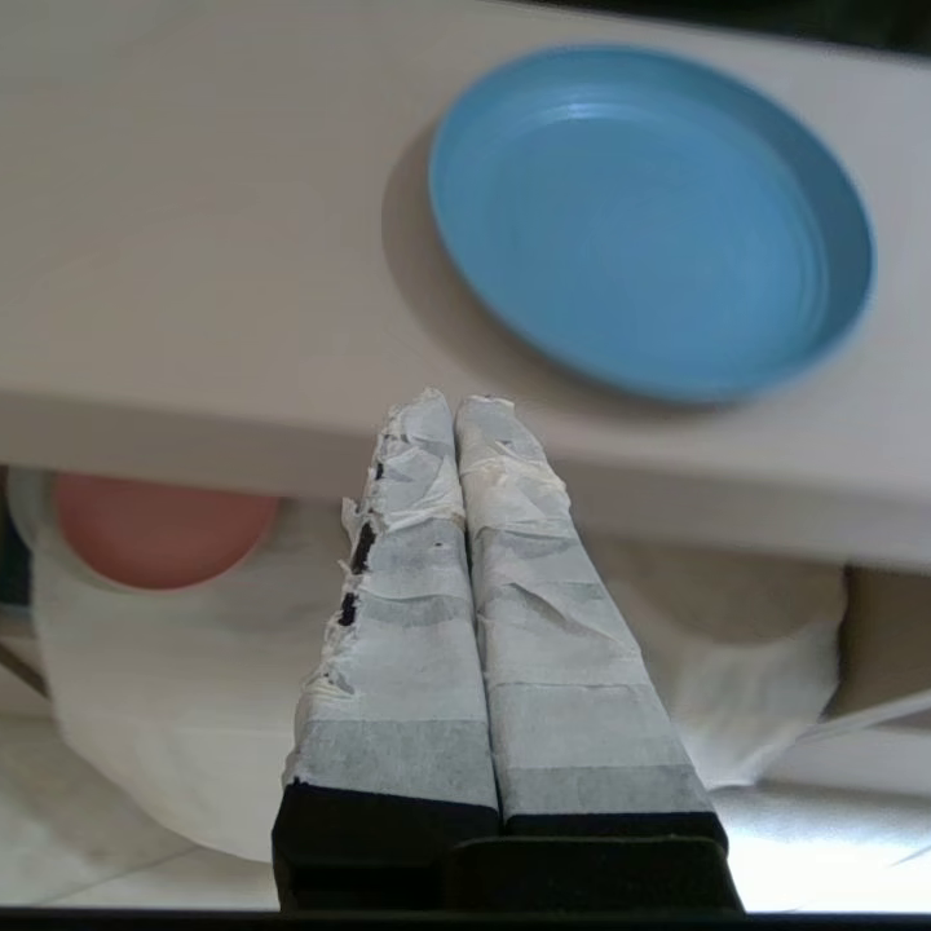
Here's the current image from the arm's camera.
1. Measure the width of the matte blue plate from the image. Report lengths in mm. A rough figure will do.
201
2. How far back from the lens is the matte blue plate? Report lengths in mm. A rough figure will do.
399
